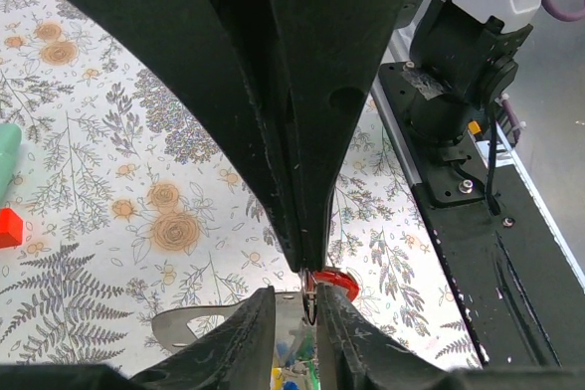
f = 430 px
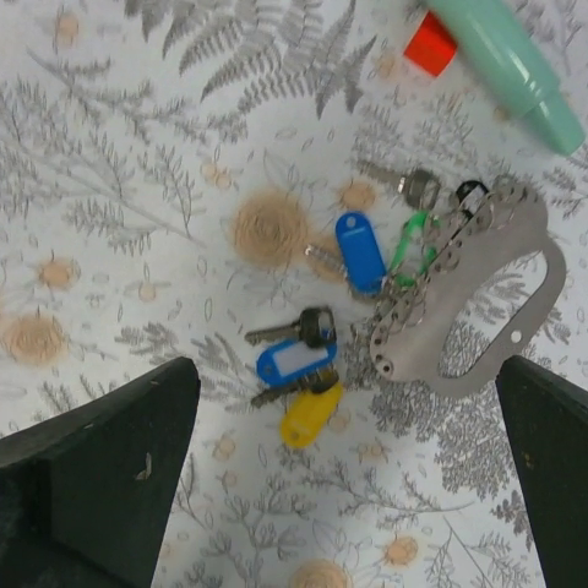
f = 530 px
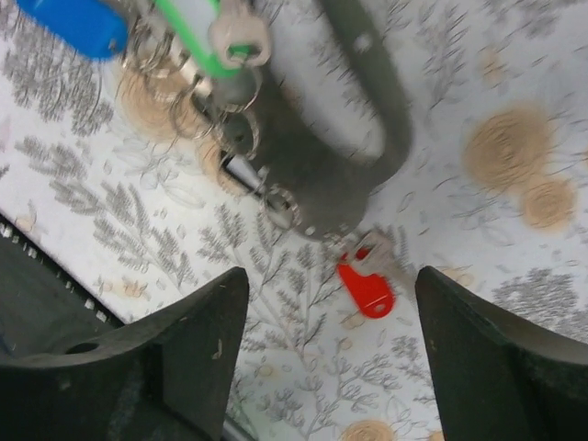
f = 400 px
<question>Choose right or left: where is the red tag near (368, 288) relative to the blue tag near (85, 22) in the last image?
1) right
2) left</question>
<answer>1)</answer>
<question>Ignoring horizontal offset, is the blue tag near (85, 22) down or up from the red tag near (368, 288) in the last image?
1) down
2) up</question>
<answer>2)</answer>
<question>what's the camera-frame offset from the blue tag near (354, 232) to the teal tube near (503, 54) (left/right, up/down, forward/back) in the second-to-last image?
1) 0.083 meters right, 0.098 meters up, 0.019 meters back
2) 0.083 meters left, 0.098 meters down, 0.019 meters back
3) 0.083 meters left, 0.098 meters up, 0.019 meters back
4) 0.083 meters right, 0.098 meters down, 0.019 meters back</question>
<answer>1)</answer>
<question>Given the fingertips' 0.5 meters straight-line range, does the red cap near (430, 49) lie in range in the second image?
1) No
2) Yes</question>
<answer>2)</answer>
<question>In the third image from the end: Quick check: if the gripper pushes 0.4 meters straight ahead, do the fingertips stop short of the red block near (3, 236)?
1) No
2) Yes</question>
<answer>1)</answer>
